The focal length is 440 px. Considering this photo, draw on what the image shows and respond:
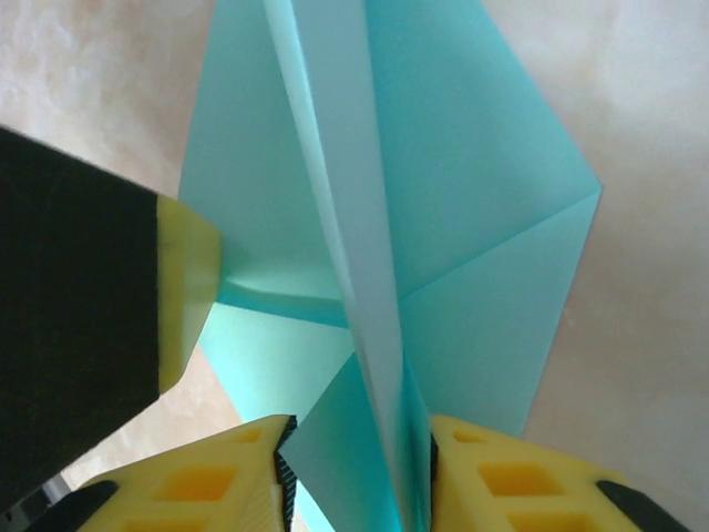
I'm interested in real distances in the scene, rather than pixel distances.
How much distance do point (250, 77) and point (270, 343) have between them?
0.252 feet

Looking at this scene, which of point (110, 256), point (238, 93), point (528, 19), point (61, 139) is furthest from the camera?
point (61, 139)

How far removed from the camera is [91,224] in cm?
6.0

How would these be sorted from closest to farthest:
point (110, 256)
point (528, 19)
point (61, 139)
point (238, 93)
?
point (110, 256)
point (528, 19)
point (238, 93)
point (61, 139)

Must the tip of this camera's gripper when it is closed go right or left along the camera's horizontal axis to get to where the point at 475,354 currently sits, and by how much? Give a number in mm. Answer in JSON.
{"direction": "right", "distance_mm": 26}

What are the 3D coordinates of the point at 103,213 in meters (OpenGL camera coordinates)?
(-0.036, 0.008, -0.062)

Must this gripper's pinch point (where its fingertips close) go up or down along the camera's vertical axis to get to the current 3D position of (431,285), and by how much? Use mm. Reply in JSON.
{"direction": "up", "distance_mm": 32}

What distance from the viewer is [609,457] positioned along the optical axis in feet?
0.281

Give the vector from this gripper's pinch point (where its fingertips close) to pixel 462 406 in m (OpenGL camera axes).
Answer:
(0.024, 0.004, -0.007)

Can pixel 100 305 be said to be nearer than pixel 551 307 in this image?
Yes

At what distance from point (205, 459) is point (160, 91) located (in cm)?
12.5

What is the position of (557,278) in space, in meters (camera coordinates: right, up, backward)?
(0.041, -0.002, -0.088)

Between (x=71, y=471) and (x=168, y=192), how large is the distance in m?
0.144

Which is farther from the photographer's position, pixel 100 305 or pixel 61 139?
pixel 61 139

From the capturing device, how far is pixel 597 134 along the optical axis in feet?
0.271

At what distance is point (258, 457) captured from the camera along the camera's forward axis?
7.1 cm

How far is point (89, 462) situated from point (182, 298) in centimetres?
16.3

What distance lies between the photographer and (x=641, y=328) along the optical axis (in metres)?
0.081

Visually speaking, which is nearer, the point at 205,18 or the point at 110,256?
the point at 110,256

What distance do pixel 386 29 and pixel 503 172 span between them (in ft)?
0.145

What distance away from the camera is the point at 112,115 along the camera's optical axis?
6.33 inches

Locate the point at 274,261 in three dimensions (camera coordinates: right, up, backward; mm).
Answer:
(-23, 3, -123)

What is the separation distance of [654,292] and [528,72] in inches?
1.94

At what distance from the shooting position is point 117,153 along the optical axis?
160 millimetres

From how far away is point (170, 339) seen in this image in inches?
2.94

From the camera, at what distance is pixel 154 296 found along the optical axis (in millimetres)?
70

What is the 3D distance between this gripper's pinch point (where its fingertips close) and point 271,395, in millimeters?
42
